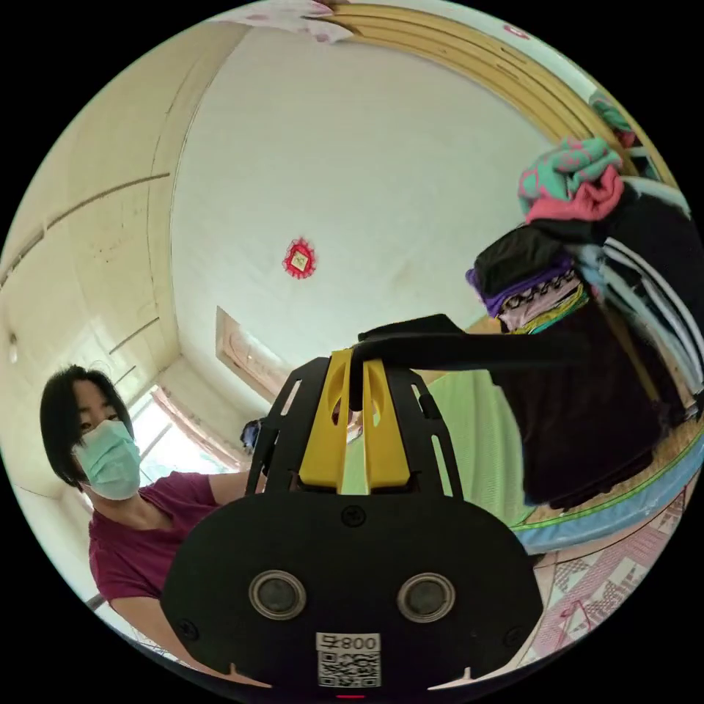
In this picture, how far from the camera is pixel [191, 377]?
Answer:
4.63 m
Which one is more in the foreground, pixel [453, 313] or pixel [174, 392]?
Answer:
Pixel [453, 313]
Quick check: how far is pixel [202, 413] from pixel [174, 392]?
Answer:
1.02 m
Estimate depth: pixel [438, 287].
Answer:
1.18 m
I want to know how far pixel [298, 198] is from the camera.
Answer:
1.06 m
I'm trying to tell which is farther from the camera, pixel [496, 256] or pixel [202, 413].
Answer:
Pixel [202, 413]
Can you estimate how far pixel [298, 198] is from pixel [191, 377]?
Answer:
5.70 m
